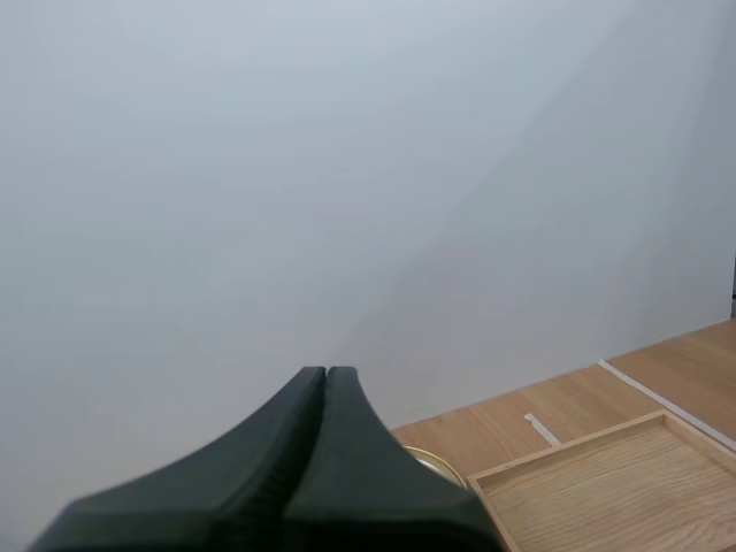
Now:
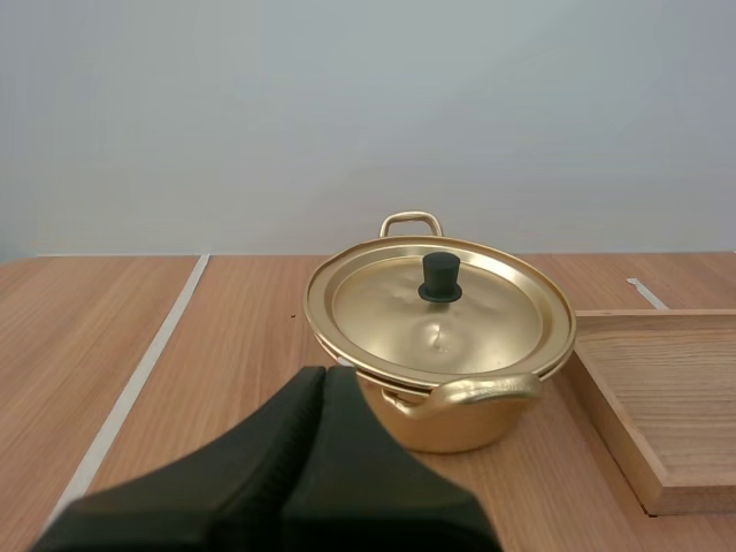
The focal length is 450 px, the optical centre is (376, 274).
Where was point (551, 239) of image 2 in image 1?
[462, 396]
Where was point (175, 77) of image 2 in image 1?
[148, 371]
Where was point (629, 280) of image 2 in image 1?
[526, 416]
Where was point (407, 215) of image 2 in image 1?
hidden
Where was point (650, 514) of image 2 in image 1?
out of view
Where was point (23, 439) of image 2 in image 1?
out of view
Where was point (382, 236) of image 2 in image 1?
hidden
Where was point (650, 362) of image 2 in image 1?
[543, 500]
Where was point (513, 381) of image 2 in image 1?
out of view
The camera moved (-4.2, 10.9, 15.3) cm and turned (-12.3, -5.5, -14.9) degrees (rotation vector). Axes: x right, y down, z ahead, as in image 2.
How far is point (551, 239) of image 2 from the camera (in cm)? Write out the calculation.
Same point in image 1: (462, 396)
Lens distortion: small
Corrected for the turn = (462, 396) rotated by (12.3, 5.5, 14.9) degrees = (482, 322)
Parallax in y = 322 - 239 = 83 px
Pixels from centre = 322 - 274 = 48 px
Depth = (focal length × move down - pixels from centre × move ahead) / parallax = (450 × 10.9 - 48 × 15.3) / 83 = (4905 - 734.4) / 83 = 4170.6 / 83 = 50.2 cm
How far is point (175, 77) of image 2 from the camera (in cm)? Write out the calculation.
Same point in image 1: (148, 371)
Lens distortion: small
Corrected for the turn = (148, 371) rotated by (12.3, 5.5, 14.9) degrees = (197, 219)
Parallax in y = 219 - 77 = 142 px
Pixels from centre = 219 - 274 = -55 px
Depth = (focal length × move down - pixels from centre × move ahead) / parallax = (450 × 10.9 - (-55) × 15.3) / 142 = (4905 - (-841.5)) / 142 = 5746.5 / 142 = 40.5 cm
